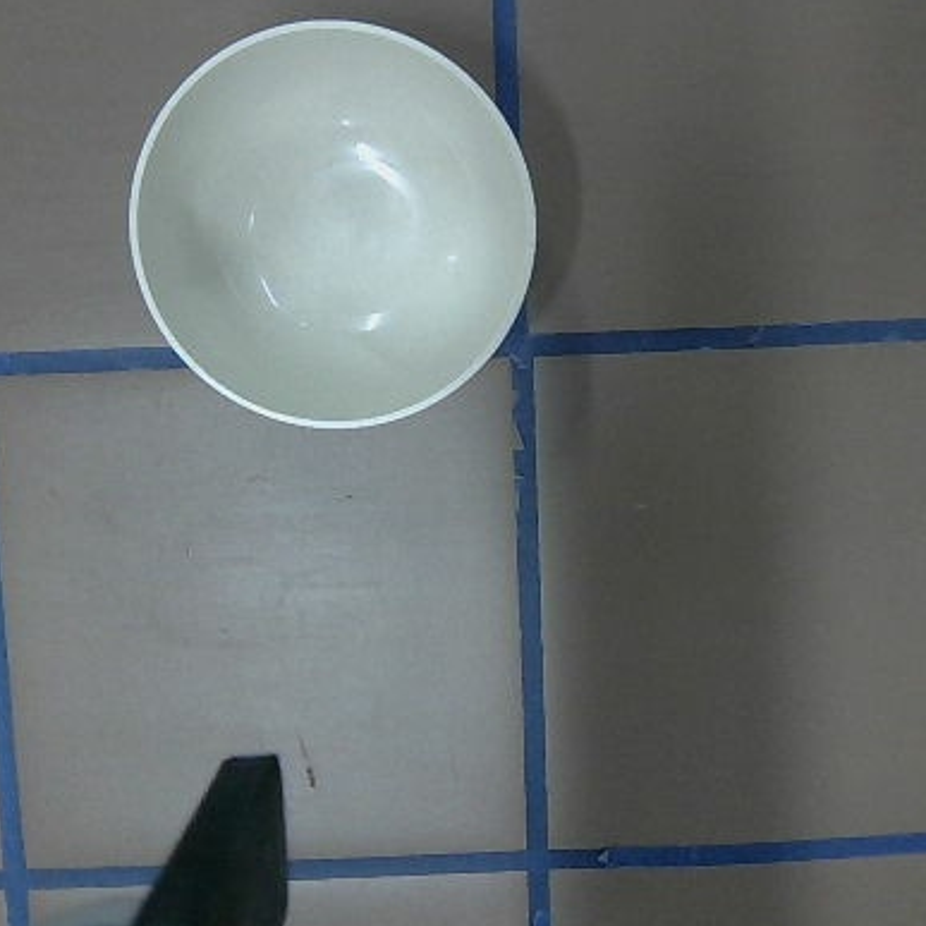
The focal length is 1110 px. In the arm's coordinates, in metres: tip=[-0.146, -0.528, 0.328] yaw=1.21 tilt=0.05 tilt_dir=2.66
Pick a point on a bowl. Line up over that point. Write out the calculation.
Bowl: pixel (336, 202)
Where the gripper would land: (560, 458)
Gap right in the image ≈ -0.094 m
Gap up in the image ≈ 0.114 m
Image right, in the arm's axes = (cos(yaw), sin(yaw)) = (cos(1.21), sin(1.21)) = (0.353, 0.936)
Image up, in the arm's axes = (-sin(yaw), cos(yaw)) = (-0.936, 0.353)
Move = gap right × image right + gap up × image up = -0.094 × (0.353, 0.936) + 0.114 × (-0.936, 0.353) = (-0.140, -0.048) m
New position = tip + move = (-0.146, -0.528) + (-0.140, -0.048) = (-0.286, -0.576) m
Length of the move = √((-0.140)² + (-0.048)²) = 0.148 m
Lined up before moving (within 0.02 m)? 0.148 ≥ 0.02, so no
